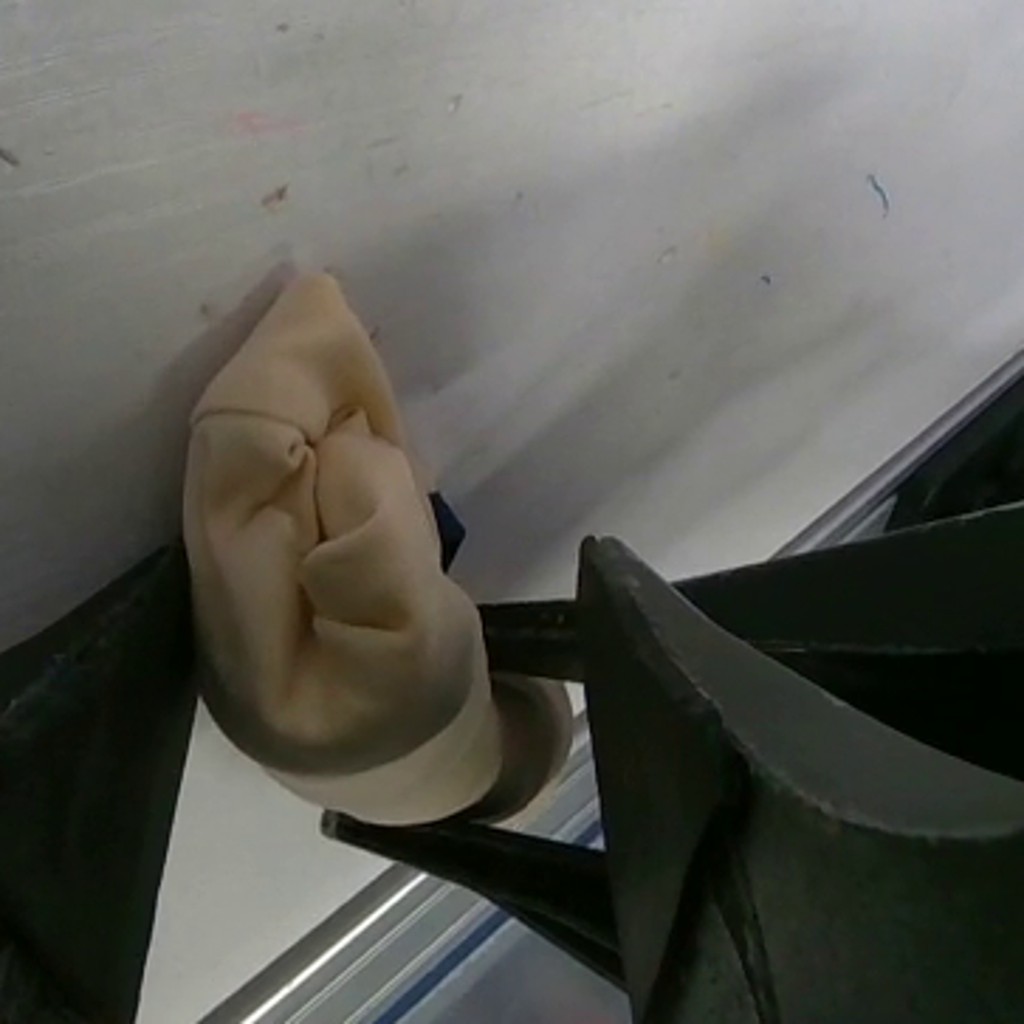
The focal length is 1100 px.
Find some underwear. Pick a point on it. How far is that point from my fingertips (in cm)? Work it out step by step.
Where the fingertips would meet: pixel (394, 552), depth ~ 14.8 cm
Underwear: pixel (303, 531), depth ~ 13.0 cm
Forward = object depth - fingertip depth = 13.0 - 14.8 = -1.8 cm
Right of the fingertips ~ -1.0 cm
Down from the fingertips ~ -0.5 cm
Total distance = sqrt(forward**2 + right**2 + down**2) = sqrt((-1.8)**2 + (-1.0)**2 + (-0.5)**2) = 2.1 cm
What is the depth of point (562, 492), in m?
0.220
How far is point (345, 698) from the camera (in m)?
0.131
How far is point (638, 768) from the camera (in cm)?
10.7
